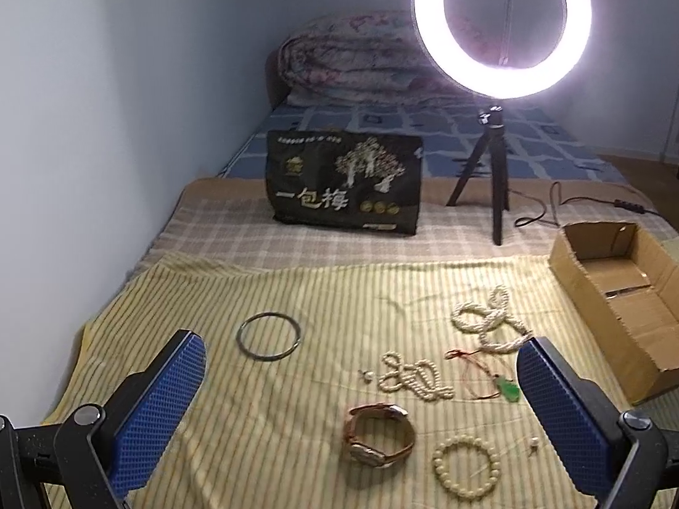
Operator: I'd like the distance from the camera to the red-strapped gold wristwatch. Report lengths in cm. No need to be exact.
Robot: 28 centimeters.
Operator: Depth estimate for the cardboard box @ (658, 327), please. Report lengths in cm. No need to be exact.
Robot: 37 centimeters.
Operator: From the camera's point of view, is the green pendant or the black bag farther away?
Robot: The black bag.
